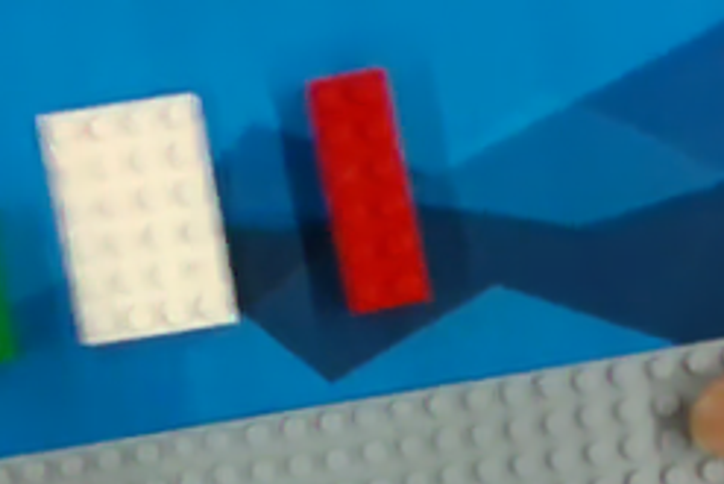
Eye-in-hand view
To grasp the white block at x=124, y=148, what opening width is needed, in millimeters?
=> It measures about 34mm.
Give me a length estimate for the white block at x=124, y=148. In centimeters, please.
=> around 4.8cm
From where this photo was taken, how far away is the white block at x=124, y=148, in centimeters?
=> It's about 27.7cm away.
